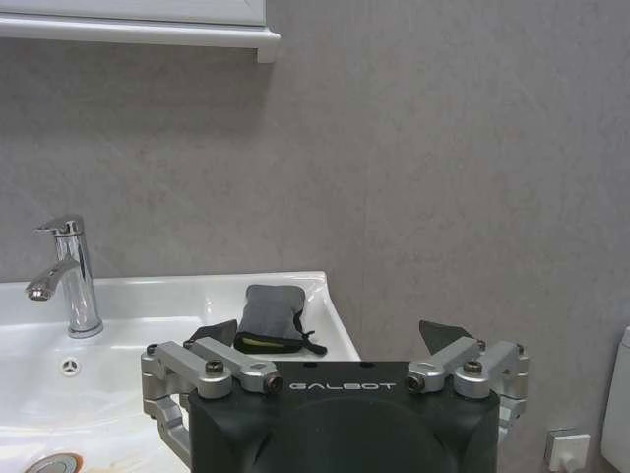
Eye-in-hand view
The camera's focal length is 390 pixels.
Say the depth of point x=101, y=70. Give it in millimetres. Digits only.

602

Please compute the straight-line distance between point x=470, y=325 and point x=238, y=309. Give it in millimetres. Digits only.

484

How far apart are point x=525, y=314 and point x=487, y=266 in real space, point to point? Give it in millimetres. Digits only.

149

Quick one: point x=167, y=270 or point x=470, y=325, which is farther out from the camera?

point x=470, y=325

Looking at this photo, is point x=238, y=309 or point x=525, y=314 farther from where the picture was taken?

point x=525, y=314

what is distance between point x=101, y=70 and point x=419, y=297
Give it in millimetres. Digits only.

693

